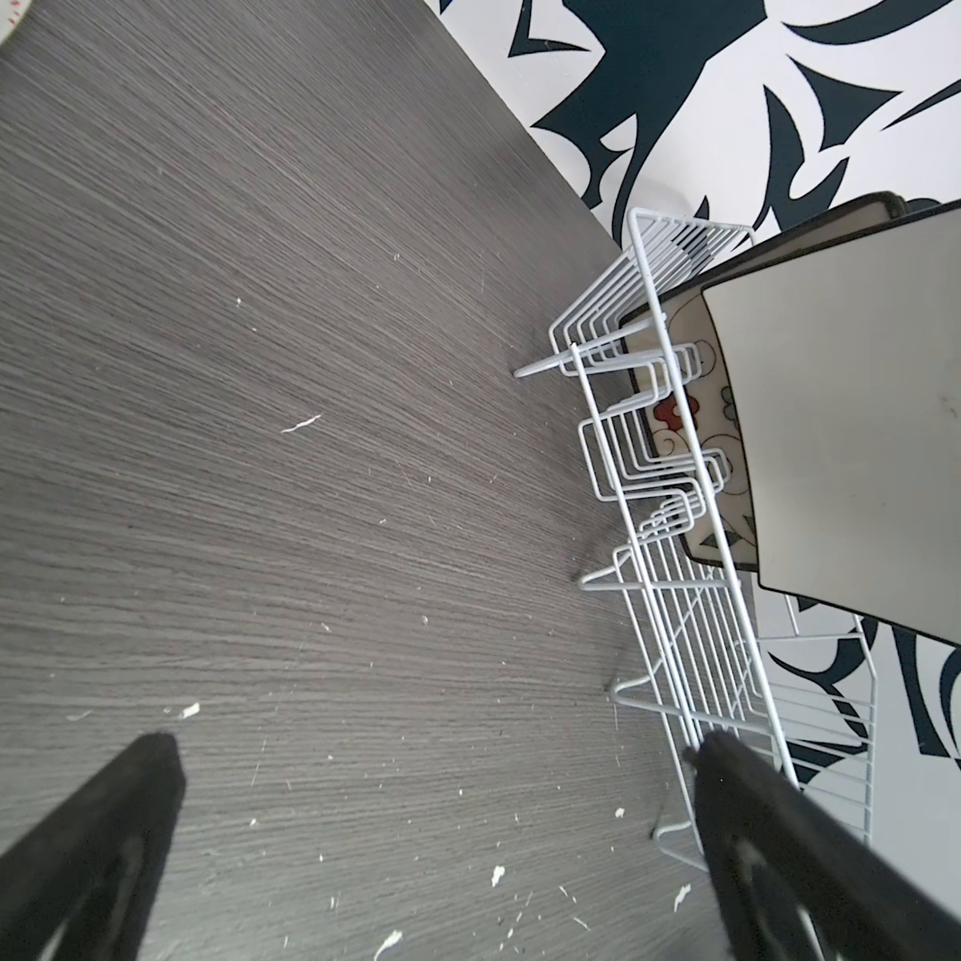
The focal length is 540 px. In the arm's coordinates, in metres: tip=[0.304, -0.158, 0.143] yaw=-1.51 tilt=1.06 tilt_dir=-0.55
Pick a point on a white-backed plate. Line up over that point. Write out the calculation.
White-backed plate: at (931, 417)
Spot straight below the gripper: (145, 718)
Offset right in the picture ≈ 0.292 m
Offset up in the picture ≈ 0.126 m
Picture right, in the arm's axes = (cos(yaw), sin(yaw)) = (cos(-1.51), sin(-1.51)) = (0.061, -0.998)
Picture up, in the arm's axes = (-sin(yaw), cos(yaw)) = (0.998, 0.061)
Move = offset right × picture right + offset up × picture up = 0.292 × (0.061, -0.998) + 0.126 × (0.998, 0.061) = (0.144, -0.284) m
Goal = tip + move = (0.304, -0.158) + (0.144, -0.284) = (0.448, -0.442) m
Distance to move = √(0.144² + (-0.284)²) = 0.318 m
Lined up to begin with (within 0.02 m)? 0.318 ≥ 0.02, so no
